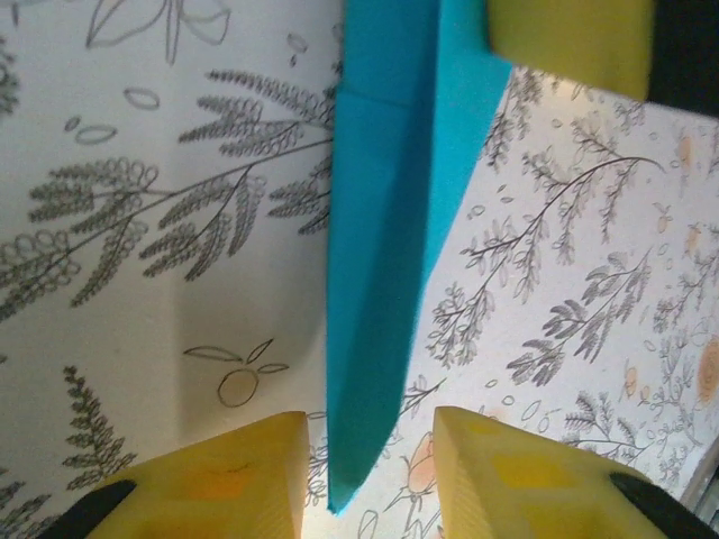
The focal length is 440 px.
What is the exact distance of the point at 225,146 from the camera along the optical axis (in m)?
0.086

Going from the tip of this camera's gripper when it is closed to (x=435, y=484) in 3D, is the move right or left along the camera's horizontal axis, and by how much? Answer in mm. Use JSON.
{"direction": "right", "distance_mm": 20}

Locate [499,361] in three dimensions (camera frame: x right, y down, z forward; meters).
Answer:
(0.044, 0.030, 0.142)

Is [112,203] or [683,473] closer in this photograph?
[112,203]

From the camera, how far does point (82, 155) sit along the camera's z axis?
7.2cm

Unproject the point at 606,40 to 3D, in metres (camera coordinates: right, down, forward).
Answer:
(0.039, -0.037, 0.070)

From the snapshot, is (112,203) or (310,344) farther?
(310,344)

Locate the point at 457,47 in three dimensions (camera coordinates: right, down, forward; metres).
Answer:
(0.021, -0.049, 0.096)

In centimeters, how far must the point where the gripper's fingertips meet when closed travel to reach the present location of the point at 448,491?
2.1

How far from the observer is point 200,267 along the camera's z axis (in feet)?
0.279

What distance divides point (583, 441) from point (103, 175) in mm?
192

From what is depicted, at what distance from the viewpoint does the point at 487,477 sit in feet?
0.208

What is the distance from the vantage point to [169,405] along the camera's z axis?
8.4cm

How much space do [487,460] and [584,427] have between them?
136 millimetres

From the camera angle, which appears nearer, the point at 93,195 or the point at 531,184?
the point at 93,195

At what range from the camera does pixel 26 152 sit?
2.69 inches

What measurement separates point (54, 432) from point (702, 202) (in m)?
0.293

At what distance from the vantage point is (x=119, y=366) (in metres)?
0.078

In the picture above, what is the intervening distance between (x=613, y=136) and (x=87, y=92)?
18.0cm

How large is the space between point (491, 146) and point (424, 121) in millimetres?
43

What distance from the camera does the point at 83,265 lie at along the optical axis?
0.074 m

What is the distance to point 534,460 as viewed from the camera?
2.78 inches

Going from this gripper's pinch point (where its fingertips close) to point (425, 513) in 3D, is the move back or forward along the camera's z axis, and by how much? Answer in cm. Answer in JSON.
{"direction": "forward", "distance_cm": 3.4}

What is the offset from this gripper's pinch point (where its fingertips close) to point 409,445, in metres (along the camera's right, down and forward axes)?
(0.011, 0.014, 0.028)

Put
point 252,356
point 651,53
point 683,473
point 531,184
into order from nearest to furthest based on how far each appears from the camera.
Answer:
1. point 651,53
2. point 252,356
3. point 531,184
4. point 683,473

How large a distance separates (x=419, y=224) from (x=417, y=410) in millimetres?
55

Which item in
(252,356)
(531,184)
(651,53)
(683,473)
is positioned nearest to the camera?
(651,53)
